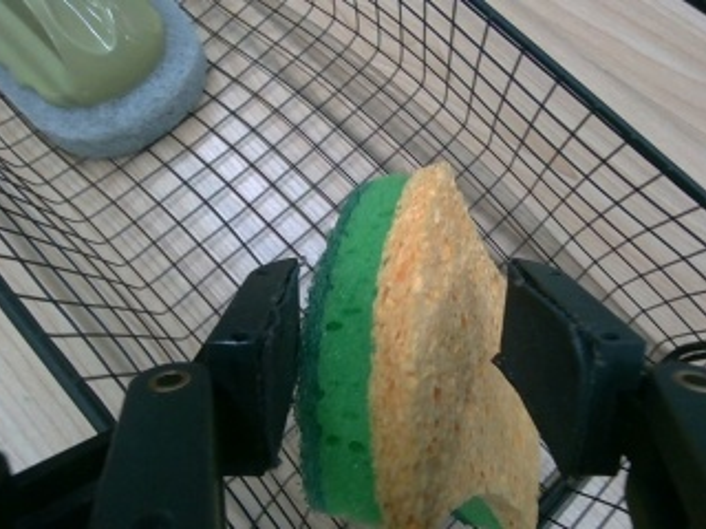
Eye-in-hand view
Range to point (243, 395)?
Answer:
0.070 meters
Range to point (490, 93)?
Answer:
0.211 meters
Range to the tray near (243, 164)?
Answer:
0.205 meters
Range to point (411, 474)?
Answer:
0.079 meters
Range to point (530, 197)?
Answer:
0.199 meters
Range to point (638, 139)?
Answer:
0.123 meters
